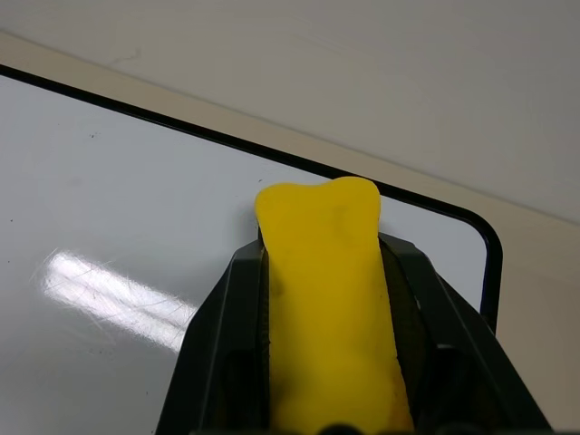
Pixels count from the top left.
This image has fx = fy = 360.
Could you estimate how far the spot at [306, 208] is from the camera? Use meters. 0.098 m
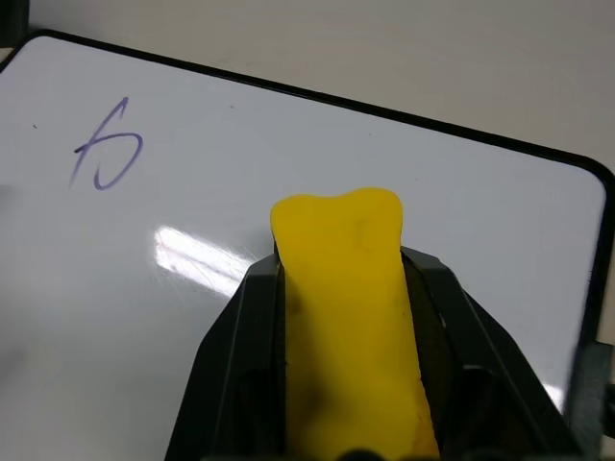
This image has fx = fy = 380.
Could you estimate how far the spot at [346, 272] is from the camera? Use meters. 0.090 m
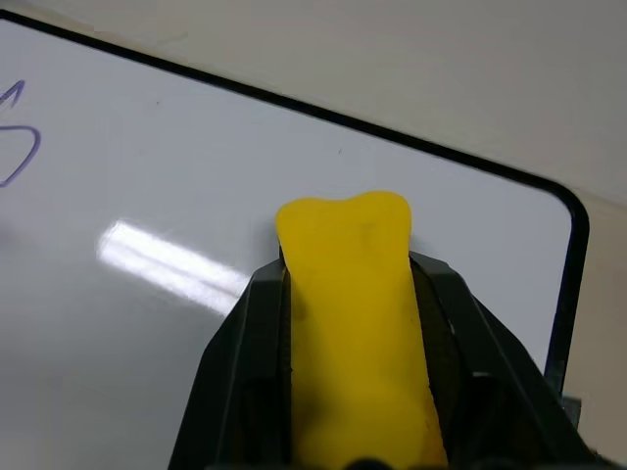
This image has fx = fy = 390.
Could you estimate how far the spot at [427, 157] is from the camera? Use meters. 0.126 m
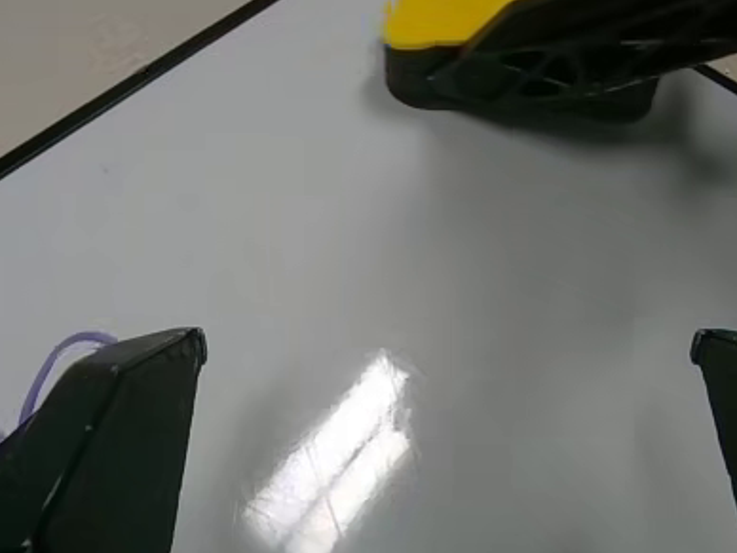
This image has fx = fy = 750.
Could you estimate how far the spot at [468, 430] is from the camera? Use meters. 0.140 m
